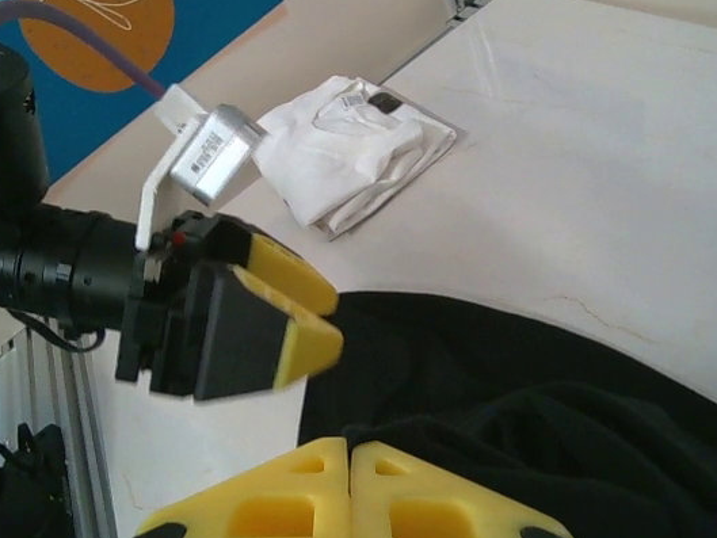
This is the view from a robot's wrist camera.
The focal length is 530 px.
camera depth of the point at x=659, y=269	37.9 cm.
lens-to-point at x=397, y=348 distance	41.2 cm.
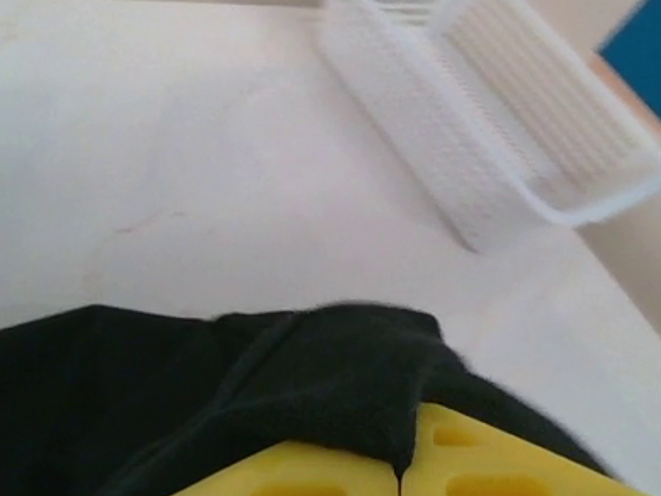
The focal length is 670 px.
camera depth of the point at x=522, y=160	70.7 cm.
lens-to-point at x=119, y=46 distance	53.5 cm.
